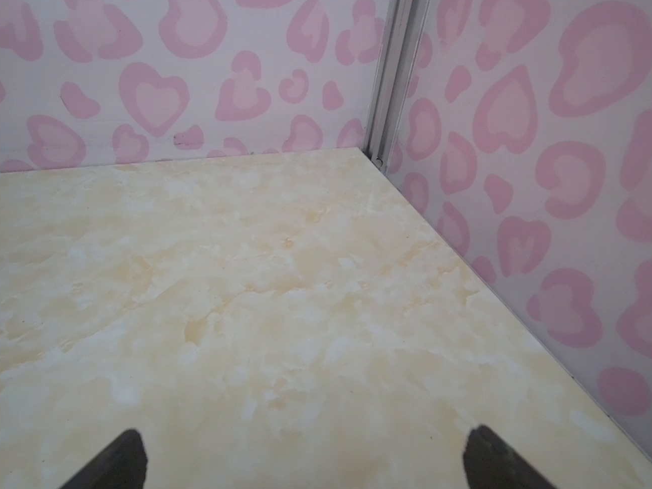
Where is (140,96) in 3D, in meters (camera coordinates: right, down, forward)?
(-0.214, -0.158, 0.376)

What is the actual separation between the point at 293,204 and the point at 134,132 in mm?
218

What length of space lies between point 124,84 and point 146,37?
0.053 meters

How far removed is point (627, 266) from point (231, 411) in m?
0.296

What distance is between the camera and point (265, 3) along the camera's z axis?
37.5 centimetres

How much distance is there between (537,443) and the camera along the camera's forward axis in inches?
7.95

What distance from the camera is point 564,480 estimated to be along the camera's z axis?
18.9cm

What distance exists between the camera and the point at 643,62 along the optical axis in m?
0.247

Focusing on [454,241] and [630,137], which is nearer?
[630,137]

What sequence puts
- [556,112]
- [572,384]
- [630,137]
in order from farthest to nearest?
[556,112] > [630,137] > [572,384]

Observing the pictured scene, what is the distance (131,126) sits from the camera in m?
0.388

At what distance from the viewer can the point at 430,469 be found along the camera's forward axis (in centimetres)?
18.2

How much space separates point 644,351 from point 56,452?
383mm

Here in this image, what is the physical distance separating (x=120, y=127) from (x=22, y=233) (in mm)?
167

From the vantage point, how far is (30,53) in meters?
0.319

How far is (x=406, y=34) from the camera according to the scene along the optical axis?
430 millimetres

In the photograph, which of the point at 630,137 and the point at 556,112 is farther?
the point at 556,112

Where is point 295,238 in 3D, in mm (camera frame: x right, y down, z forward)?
(-29, -4, 314)

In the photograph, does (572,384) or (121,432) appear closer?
(121,432)

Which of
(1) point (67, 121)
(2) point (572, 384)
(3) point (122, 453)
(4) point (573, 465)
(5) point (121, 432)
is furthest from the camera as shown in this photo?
(1) point (67, 121)

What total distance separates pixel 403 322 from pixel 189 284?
0.166 metres

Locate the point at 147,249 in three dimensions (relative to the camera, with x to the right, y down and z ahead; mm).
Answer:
(-153, 4, 277)

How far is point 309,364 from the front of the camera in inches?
8.61
